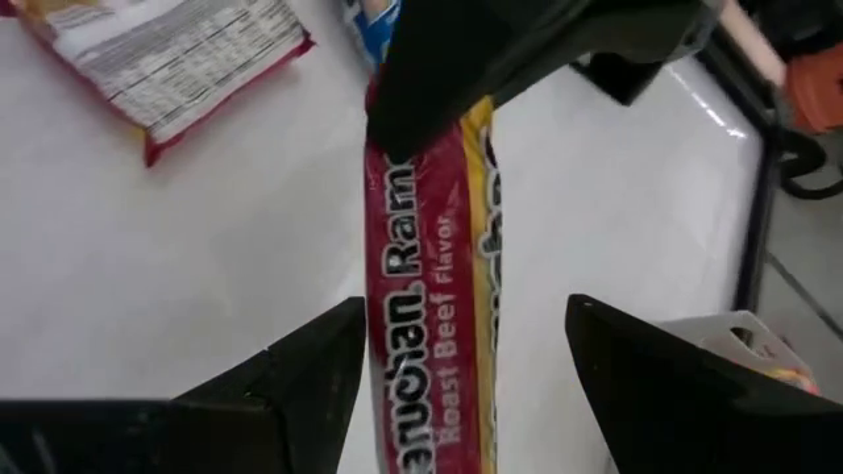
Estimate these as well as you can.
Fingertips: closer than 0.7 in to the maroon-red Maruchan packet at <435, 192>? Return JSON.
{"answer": false}
